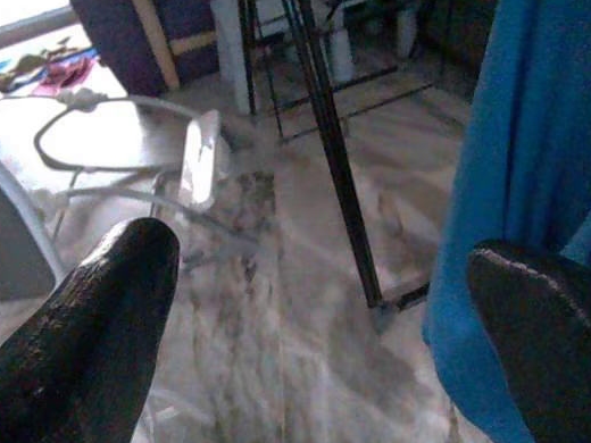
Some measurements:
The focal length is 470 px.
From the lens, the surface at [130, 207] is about 122.5 cm away.
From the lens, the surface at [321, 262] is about 103.9 cm away.
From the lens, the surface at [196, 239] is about 111.8 cm away.
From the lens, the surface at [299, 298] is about 98.7 cm away.
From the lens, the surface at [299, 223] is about 112.5 cm away.
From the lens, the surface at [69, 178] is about 132.8 cm away.
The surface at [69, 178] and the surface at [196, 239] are 48.6 cm apart.
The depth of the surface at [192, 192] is 98.7 cm.
